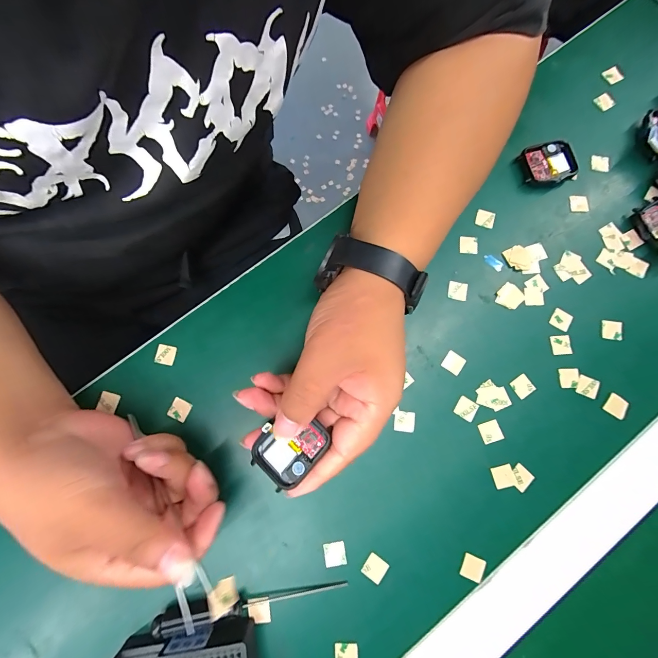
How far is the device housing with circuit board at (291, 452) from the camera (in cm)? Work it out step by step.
Endpoints: (315, 419), (266, 474)
Real size ≈ 4.6 cm
Size in pixels = sqrt((315 - 266)^2 + (474 - 419)^2) = 74 px
Focal length ≈ 320 px
Depth = focal length * real size / size in pixels = 320 * 4.6 / 74 = 19.9 cm
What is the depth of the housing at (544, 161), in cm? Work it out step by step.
Endpoints: (523, 176), (575, 157)
Real size ≈ 5.0 cm
Size in pixels = sqrt((575 - 523)^2 + (176 - 157)^2) = 55 px
Depth = focal length * real size / size in pixels = 320 * 5.0 / 55 = 29.1 cm
